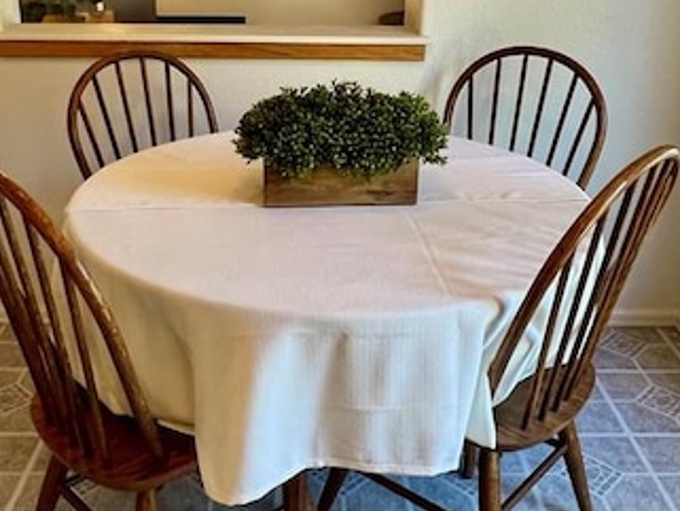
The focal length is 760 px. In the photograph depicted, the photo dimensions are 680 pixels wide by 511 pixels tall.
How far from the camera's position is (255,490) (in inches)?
50.2

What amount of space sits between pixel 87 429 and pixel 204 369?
0.27 metres

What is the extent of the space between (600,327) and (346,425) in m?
0.53

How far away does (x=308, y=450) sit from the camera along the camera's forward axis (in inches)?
51.1

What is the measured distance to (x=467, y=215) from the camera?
1570mm

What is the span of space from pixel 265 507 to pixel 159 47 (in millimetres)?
1352

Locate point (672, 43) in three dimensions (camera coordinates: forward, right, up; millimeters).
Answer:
(2368, 1048, 671)

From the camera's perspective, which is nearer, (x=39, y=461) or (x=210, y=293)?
(x=210, y=293)

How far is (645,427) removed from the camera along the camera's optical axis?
220cm

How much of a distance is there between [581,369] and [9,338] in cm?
187

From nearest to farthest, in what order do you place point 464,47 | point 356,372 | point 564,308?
point 356,372 < point 564,308 < point 464,47

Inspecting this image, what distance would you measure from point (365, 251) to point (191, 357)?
14.4 inches

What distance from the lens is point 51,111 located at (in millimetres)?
2345

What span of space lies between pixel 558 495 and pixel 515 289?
87cm

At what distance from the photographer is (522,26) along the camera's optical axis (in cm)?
233

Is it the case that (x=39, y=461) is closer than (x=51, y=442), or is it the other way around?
(x=51, y=442)

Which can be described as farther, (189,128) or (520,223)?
(189,128)

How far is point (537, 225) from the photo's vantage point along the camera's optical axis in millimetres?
1532

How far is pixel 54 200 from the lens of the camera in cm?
247

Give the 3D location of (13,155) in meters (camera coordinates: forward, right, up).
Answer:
(2.39, -1.05, 0.32)

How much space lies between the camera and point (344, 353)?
3.98 feet

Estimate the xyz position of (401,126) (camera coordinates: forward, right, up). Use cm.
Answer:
(152, 12, 26)

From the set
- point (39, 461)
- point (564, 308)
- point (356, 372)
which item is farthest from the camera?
point (39, 461)
